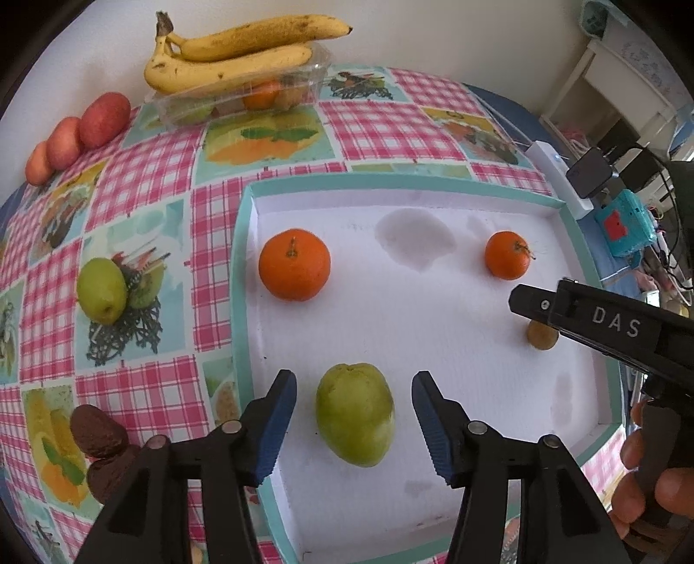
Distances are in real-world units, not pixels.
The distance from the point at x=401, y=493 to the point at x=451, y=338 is 4.0 inches.
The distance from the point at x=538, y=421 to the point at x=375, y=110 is 13.1 inches.
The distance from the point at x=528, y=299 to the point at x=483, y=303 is 1.6 inches.
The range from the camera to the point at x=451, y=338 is 6.3 inches.
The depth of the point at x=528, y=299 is 5.3 inches.
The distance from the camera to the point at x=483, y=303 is 6.7 inches.
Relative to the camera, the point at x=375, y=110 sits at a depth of 9.2 inches.
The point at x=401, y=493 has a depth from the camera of 5.0 inches.
